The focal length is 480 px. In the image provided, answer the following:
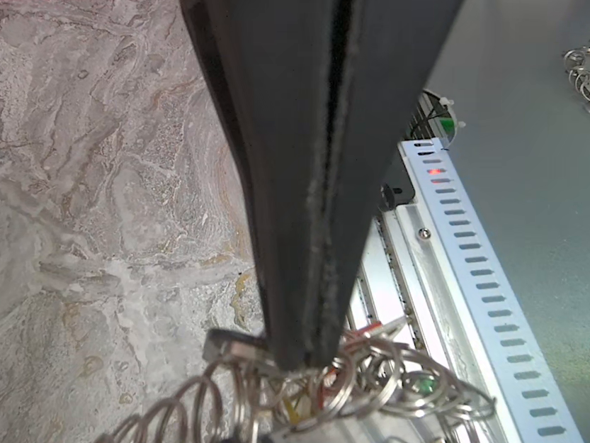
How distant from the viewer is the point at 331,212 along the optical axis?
71 mm

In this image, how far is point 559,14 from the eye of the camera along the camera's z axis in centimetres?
61.3

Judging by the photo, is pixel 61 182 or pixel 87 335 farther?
pixel 61 182

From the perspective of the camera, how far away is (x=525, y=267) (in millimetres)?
405

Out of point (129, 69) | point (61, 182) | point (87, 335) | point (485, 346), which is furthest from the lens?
point (129, 69)

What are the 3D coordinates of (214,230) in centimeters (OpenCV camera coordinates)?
(-6.9, 0.6, 39.5)

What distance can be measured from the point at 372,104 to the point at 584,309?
1.283 feet

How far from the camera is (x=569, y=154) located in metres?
0.479

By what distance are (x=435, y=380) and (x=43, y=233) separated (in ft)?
1.171

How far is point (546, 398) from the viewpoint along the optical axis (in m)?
0.350

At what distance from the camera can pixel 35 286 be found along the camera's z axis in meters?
0.352

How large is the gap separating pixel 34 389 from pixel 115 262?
0.330 feet

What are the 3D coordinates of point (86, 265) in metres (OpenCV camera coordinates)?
(-0.166, 0.032, 0.366)

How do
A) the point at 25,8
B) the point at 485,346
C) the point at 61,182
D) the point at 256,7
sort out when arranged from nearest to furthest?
1. the point at 256,7
2. the point at 485,346
3. the point at 61,182
4. the point at 25,8

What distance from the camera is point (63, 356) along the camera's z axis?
327mm

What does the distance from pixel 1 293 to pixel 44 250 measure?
4.2 centimetres

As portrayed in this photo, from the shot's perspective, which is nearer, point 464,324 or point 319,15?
point 319,15

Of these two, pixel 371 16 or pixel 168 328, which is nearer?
pixel 371 16

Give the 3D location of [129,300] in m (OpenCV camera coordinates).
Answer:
(-0.126, 0.055, 0.354)

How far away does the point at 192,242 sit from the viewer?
1.271 feet

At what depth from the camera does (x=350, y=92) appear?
0.213ft

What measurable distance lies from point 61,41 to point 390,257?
1.387ft

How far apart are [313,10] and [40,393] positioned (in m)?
0.335
